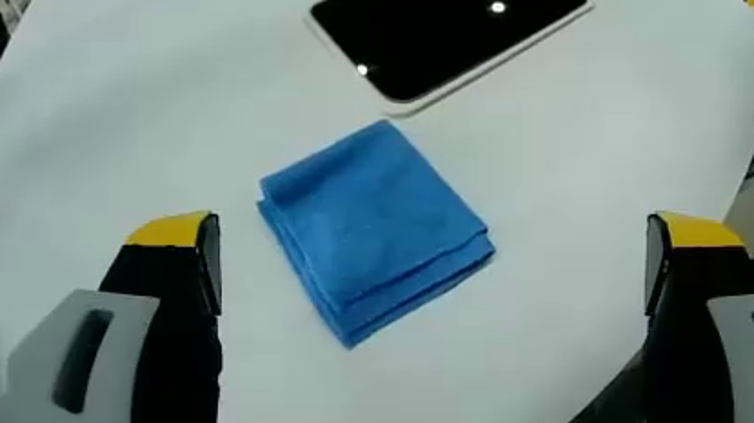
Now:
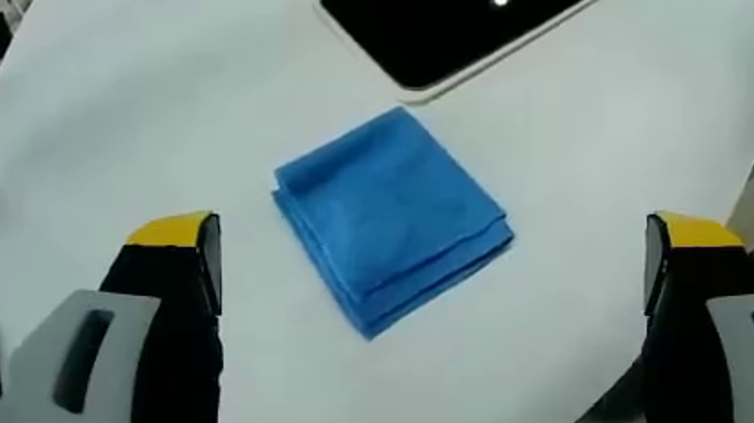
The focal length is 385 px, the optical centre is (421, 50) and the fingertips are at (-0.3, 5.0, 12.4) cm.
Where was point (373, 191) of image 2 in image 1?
[356, 203]
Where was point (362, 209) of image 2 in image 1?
[345, 221]
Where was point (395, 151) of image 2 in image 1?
[378, 164]
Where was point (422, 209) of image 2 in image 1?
[403, 222]
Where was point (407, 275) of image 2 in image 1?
[387, 287]
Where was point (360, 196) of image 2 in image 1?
[344, 208]
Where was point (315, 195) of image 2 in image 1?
[299, 206]
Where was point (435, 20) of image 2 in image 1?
[424, 32]
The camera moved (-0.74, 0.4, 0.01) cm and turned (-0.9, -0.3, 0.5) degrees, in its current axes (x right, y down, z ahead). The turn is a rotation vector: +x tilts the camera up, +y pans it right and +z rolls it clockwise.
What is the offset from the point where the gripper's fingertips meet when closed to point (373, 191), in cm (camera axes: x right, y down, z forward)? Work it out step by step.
Match in image 1: (356, 203)
Lens distortion: too large to triangulate
Estimated depth ≈ 19.4 cm
Right of the camera ≈ -2.5 cm
Down from the camera ≈ 7.5 cm
Offset = (right, down, depth) - fingertips = (-2.5, 7.5, 19.4) - (-0.3, 5.0, 12.4) = (-2.2, 2.5, 7.0) cm
Would the fingertips close on that exact spot? no
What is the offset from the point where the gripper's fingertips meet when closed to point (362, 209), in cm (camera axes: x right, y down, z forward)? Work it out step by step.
Match in image 1: (345, 221)
Lens distortion: too large to triangulate
Estimated depth ≈ 18.6 cm
Right of the camera ≈ -3.0 cm
Down from the camera ≈ 8.2 cm
Offset = (right, down, depth) - fingertips = (-3.0, 8.2, 18.6) - (-0.3, 5.0, 12.4) = (-2.7, 3.2, 6.2) cm
Would the fingertips close on that exact spot? no
